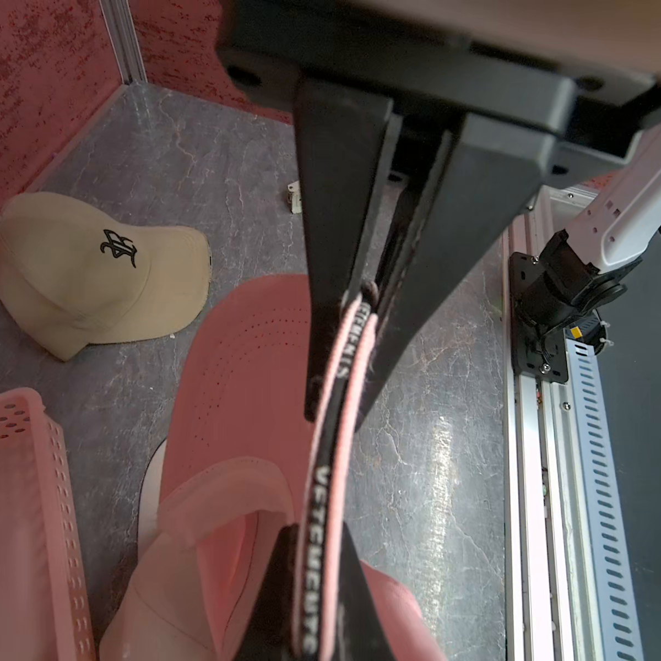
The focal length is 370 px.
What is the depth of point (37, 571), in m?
0.334
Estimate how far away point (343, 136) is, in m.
0.079
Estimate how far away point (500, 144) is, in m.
0.075
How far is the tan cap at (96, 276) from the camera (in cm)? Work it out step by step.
Physical span ≈ 15.5 cm
Edge pixels: (77, 353), (111, 218)
Apparent span = √((111 − 77)² + (353 − 218)²) = 139 px
Distance from the camera = focal length × physical span ÷ apparent span = 370 × 15.5 ÷ 139 = 41.3 cm
